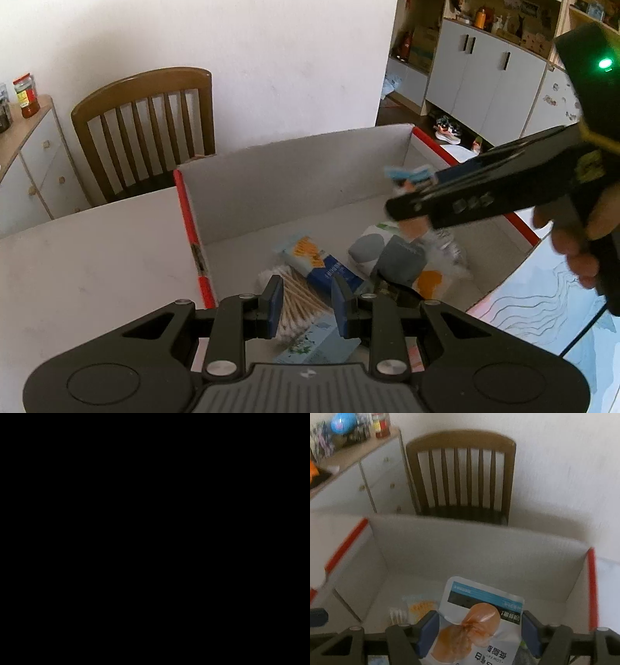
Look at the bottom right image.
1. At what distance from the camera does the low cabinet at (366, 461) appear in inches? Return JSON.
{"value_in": 31.8}
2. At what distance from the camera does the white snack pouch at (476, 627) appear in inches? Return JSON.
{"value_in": 5.4}
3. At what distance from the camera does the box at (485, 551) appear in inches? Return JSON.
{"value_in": 10.1}
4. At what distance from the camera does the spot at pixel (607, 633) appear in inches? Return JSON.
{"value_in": 2.9}
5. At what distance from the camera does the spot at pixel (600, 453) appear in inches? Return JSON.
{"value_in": 29.2}
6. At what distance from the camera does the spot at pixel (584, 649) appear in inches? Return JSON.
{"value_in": 3.0}
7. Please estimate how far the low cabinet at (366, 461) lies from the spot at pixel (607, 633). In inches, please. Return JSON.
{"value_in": 37.1}
